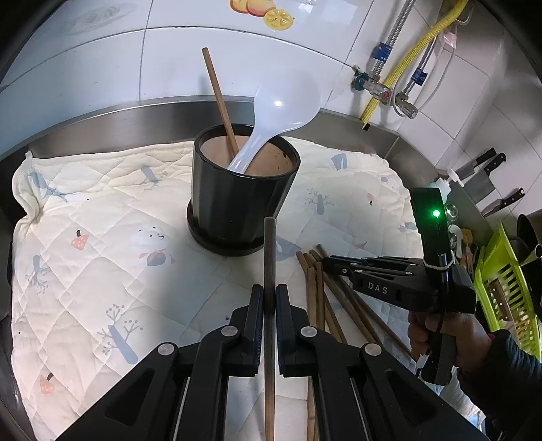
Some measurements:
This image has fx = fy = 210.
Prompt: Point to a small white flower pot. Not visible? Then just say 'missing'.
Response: missing

Prompt: Give a pixel on the quilted cloth, and its distance along the optical axis in cm. Not visible? Then just say 'missing'.
Response: [101, 271], 17.1cm

Prompt: At which pixel can you see the black pot, and how far away, in cm? Not visible? Then just say 'missing'.
Response: [236, 200], 17.4cm

Prompt: Checking: how far is point [186, 145] from my camera right now?
Response: around 26.6cm

Prompt: Please tell me the depth of point [388, 287] as seen from the camera.
Response: around 15.1cm

